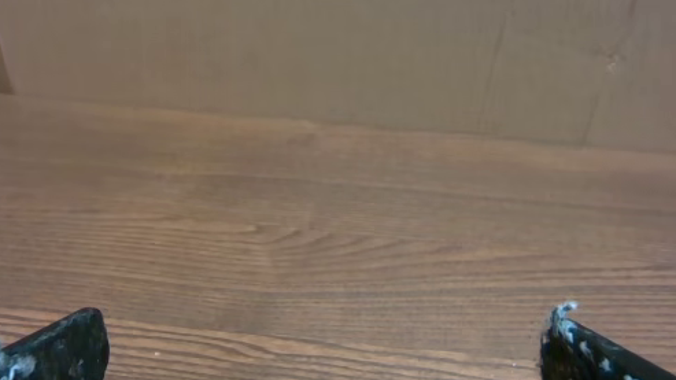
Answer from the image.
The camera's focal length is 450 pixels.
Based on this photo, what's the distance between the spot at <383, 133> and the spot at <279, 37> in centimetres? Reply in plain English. Around 18.4 cm.
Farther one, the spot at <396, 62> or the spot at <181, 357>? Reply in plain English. The spot at <396, 62>.
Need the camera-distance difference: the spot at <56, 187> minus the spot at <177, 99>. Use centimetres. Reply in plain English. Roughly -18.7 cm.
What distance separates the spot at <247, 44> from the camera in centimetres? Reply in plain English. Looks like 57.7 cm.
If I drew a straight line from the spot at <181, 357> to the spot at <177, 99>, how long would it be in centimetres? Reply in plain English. Best guess: 43.3 cm.
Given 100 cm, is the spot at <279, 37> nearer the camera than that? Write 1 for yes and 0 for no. 1
